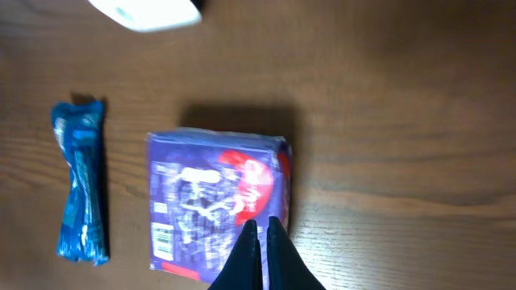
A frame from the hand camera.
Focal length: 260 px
Measured against the blue packet at pixel (76,119) and the white barcode at pixel (162,233), the gripper tips sit closer to the white barcode.
